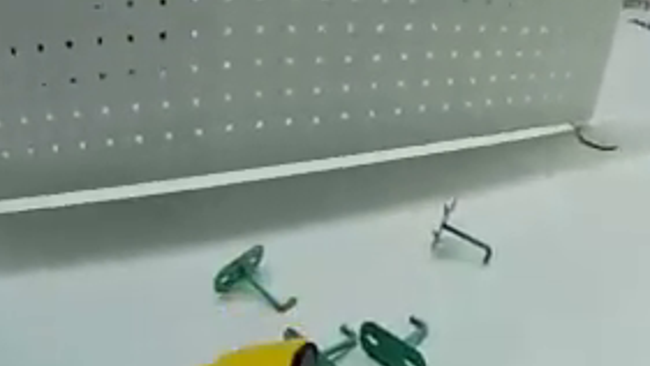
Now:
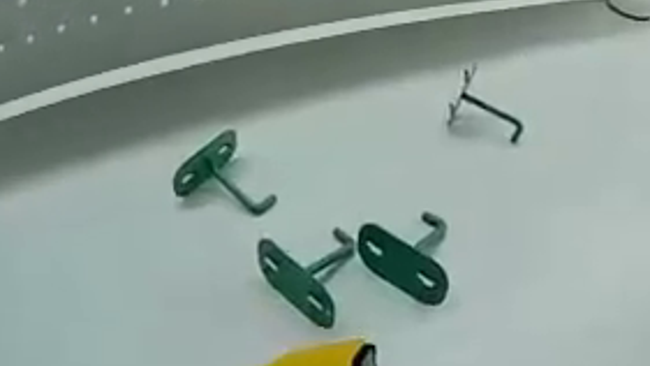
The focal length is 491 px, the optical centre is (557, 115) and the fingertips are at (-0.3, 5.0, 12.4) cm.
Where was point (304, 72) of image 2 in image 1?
[312, 199]
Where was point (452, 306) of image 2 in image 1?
out of view
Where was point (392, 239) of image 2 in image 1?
[385, 334]
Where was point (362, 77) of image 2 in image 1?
[361, 206]
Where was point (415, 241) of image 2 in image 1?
[403, 336]
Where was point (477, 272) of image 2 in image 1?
out of view
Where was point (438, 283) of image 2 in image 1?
out of view
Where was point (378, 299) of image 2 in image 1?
out of view
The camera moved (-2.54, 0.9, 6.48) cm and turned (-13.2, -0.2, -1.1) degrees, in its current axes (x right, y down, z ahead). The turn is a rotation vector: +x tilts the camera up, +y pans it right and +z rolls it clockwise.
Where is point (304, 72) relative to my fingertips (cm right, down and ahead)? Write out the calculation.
In image 1: (312, 199)
Lens distortion: too large to triangulate
Estimated depth ≈ 28.9 cm
Right of the camera ≈ -16.5 cm
Down from the camera ≈ -2.8 cm
From the fingertips = (right, down, depth) - fingertips = (-16.5, -2.8, 28.9) - (-0.3, 5.0, 12.4) = (-16.2, -7.8, 16.5) cm
Between the fingers? no
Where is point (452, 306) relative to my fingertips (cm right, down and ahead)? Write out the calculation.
In image 1: out of view, so can't triangulate
Estimated depth ≈ 18.9 cm
Right of the camera ≈ -4.4 cm
Down from the camera ≈ 7.9 cm
From the fingertips = (right, down, depth) - fingertips = (-4.4, 7.9, 18.9) - (-0.3, 5.0, 12.4) = (-4.1, 2.9, 6.5) cm
Between the fingers? no
